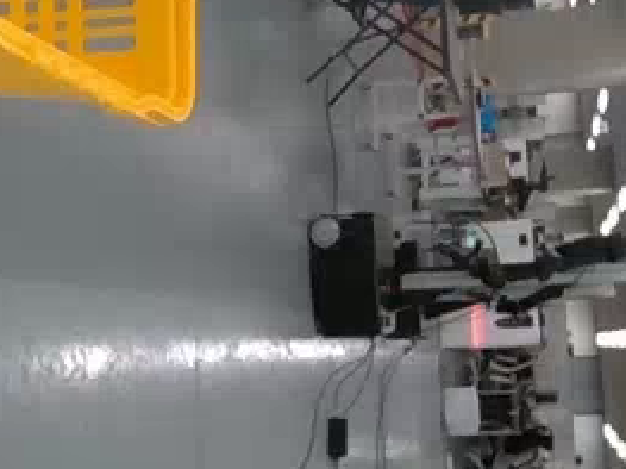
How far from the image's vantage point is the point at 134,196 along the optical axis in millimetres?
2607

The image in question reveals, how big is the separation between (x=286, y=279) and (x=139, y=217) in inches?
60.40

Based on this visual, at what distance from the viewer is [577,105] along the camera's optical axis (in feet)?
27.630

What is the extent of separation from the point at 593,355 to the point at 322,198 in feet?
16.650

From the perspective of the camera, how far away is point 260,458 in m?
3.577

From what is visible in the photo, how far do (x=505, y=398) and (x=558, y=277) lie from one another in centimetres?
452.2

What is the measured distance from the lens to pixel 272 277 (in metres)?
3.899

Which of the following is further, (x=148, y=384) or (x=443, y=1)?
(x=443, y=1)

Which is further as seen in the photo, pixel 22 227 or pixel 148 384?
pixel 148 384

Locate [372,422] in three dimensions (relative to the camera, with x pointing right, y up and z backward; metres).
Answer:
(0.366, -1.150, -5.777)

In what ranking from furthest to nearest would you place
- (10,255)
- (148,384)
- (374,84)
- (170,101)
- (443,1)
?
(374,84) > (443,1) > (148,384) > (10,255) > (170,101)

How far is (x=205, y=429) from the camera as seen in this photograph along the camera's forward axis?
3053 mm

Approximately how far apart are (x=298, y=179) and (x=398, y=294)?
2.533 feet

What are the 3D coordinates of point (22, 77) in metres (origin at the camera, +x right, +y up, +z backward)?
(-0.115, 0.063, -0.373)

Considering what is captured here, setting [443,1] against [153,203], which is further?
[443,1]

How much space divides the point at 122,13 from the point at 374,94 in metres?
5.859

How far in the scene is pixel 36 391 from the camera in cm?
206.3

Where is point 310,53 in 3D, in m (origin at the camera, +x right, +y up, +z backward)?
(-0.011, 0.926, -4.766)

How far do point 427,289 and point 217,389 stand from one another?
167.6 centimetres

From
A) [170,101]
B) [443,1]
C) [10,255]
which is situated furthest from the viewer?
[443,1]

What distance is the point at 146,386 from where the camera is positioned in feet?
8.570

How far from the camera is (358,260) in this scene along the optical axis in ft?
14.694

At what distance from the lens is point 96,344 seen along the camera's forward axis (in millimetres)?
2336
